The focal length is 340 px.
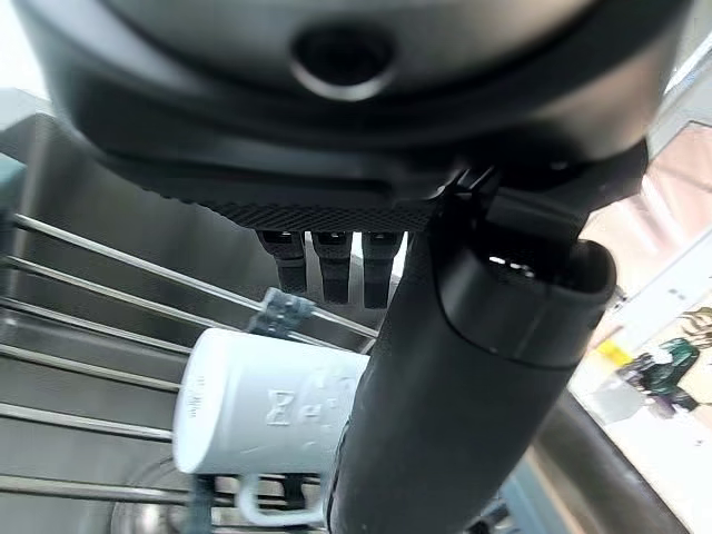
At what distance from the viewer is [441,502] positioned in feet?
0.26

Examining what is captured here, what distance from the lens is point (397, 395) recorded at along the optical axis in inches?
2.83

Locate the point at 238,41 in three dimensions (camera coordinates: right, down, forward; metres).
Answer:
(-0.016, -0.028, 0.039)

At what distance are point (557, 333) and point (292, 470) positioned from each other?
17.4 cm

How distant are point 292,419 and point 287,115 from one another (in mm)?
166

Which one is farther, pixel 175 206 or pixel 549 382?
pixel 175 206

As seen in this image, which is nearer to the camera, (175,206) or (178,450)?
(178,450)

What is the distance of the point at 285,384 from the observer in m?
0.18

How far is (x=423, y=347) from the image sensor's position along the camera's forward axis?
0.214 feet

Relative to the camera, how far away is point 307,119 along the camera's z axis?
4.7cm

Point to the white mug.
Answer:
(267, 405)

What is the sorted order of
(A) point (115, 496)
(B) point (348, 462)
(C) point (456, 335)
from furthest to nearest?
1. (A) point (115, 496)
2. (B) point (348, 462)
3. (C) point (456, 335)

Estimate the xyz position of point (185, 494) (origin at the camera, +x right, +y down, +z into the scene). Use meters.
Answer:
(-0.107, 0.122, 0.192)

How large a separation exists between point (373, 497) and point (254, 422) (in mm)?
108

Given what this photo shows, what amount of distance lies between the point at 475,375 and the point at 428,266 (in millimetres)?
22

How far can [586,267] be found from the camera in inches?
2.46

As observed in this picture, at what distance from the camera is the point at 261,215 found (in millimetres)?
78

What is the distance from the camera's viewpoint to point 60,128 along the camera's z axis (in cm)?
22.5
